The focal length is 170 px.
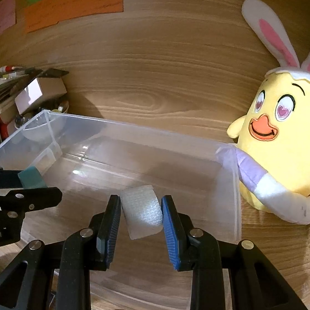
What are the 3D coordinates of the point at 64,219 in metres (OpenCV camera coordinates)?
(-0.104, 0.075, 0.168)

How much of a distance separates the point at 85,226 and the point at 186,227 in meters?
0.132

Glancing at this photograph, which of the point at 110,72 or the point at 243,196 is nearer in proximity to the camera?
the point at 243,196

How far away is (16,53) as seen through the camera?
22.4 centimetres

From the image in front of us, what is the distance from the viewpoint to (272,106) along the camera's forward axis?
142mm

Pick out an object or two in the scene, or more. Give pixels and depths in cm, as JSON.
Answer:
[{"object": "white roll", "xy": [141, 211], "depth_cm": 11.1}]

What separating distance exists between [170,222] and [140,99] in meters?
0.230

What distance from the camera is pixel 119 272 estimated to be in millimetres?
133

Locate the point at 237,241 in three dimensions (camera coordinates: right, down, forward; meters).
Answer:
(0.055, 0.055, 0.092)

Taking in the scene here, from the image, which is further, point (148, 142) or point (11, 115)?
point (11, 115)

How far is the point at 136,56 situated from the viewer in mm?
228

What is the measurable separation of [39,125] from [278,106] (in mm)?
297

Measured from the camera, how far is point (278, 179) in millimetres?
126

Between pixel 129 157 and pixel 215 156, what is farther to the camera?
pixel 129 157

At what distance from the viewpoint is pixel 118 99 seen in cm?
27.9

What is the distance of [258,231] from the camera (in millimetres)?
168

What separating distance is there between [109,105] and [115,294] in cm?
28.3

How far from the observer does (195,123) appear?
283 mm
